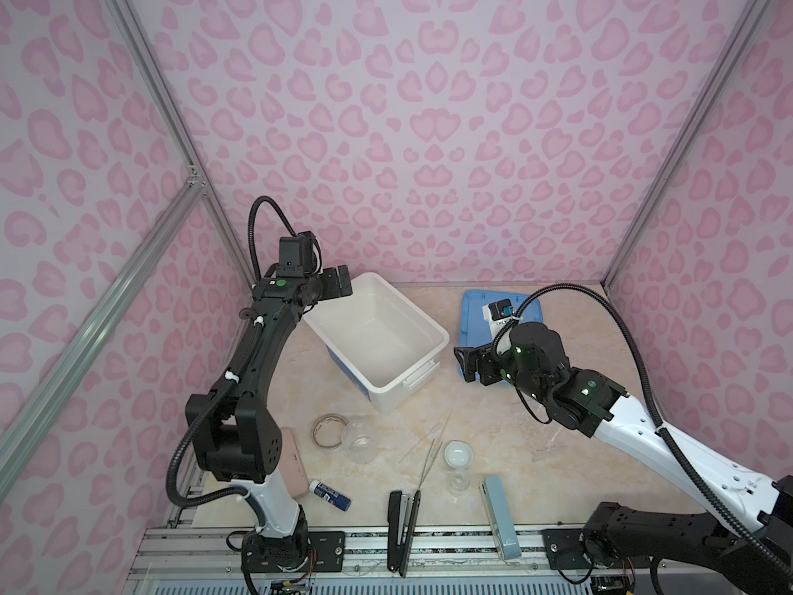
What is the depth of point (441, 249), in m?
1.167
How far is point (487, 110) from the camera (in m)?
0.868
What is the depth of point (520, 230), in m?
1.113
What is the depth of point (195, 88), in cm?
81.7
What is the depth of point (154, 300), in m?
0.818
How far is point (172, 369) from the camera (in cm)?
87.8
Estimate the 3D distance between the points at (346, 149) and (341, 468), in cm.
77.2
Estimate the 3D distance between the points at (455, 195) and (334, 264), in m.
0.442
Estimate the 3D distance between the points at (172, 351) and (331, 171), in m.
0.590
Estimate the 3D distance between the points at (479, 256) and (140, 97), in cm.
91.8
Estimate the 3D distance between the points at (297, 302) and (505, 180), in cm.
67.1
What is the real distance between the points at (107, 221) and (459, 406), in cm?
84.5
